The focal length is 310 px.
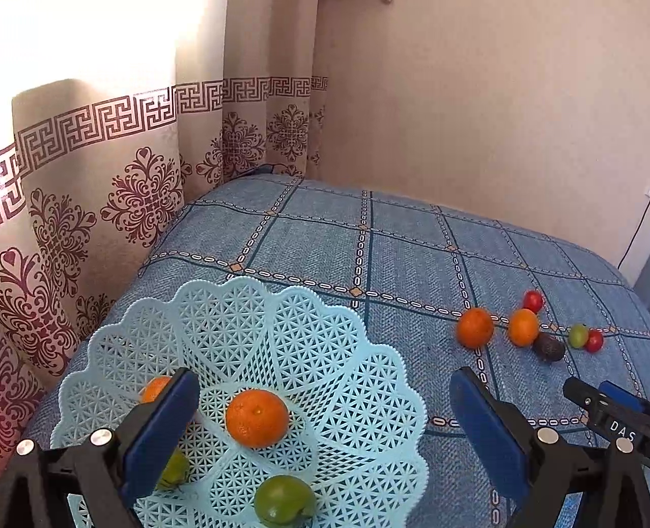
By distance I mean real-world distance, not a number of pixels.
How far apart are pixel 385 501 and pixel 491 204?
3.845ft

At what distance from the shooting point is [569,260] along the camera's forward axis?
0.437 metres

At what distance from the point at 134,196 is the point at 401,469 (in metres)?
0.389

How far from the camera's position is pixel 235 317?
0.225 meters

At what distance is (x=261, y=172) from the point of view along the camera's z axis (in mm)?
578

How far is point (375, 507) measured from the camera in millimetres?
126

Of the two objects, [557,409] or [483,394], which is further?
[557,409]

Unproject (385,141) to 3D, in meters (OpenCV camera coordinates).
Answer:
(0.212, -0.437, 1.045)

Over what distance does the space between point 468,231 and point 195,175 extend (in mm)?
446

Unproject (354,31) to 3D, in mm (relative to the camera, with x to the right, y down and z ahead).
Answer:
(99, -788, 846)

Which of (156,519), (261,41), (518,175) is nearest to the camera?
(156,519)

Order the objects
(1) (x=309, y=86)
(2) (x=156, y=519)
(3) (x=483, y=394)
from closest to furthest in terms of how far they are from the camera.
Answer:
(3) (x=483, y=394), (2) (x=156, y=519), (1) (x=309, y=86)

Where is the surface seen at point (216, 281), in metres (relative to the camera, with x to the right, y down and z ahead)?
(-0.106, 0.016, 0.294)

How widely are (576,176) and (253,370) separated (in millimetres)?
1320

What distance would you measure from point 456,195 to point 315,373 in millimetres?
1059

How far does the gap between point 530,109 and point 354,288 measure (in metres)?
1.055

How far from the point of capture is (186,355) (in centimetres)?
20.7

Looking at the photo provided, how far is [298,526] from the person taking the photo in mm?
123

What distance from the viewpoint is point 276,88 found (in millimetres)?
643

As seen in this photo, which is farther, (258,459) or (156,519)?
(258,459)

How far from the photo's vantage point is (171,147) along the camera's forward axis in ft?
1.142

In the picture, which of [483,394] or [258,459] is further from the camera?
[258,459]

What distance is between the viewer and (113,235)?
0.344 meters
